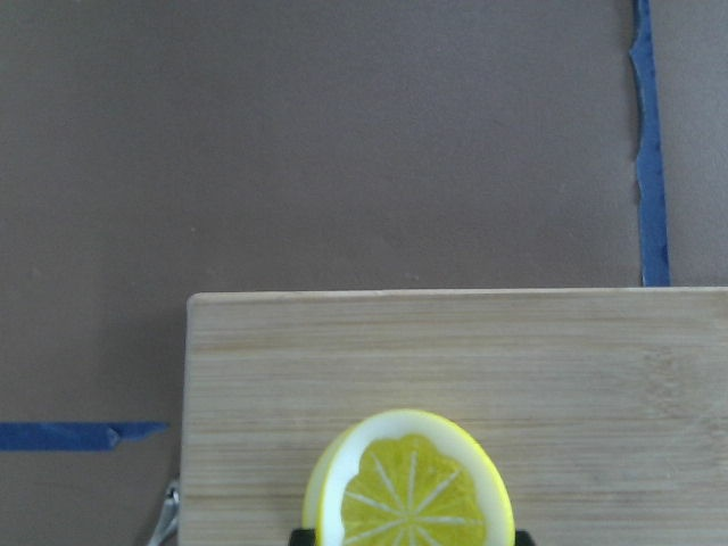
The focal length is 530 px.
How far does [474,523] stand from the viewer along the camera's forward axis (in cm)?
12.8

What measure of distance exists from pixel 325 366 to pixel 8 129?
0.157 meters

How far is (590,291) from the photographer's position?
0.175 metres

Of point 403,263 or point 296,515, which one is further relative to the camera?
point 403,263

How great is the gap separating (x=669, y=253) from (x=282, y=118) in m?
0.152

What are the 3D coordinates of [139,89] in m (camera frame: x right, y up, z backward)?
(-0.088, 0.071, -0.205)

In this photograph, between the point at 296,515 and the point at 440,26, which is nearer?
the point at 296,515

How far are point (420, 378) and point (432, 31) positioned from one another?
0.438 ft

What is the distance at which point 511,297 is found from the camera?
0.575ft

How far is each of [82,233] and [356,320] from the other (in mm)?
111

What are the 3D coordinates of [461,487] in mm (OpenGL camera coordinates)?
(24, -54, -131)

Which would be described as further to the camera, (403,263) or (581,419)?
(403,263)

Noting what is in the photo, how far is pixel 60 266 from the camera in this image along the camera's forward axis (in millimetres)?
197

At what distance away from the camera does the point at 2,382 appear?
7.54 inches

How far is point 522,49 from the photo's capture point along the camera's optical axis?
8.01 inches

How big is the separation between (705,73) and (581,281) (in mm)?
95

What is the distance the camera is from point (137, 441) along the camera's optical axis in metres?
0.188

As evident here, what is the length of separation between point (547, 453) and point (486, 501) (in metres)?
0.049

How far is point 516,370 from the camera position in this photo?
172mm

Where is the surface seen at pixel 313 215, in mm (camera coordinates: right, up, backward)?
(-19, 21, -197)

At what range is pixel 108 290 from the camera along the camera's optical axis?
7.69 inches
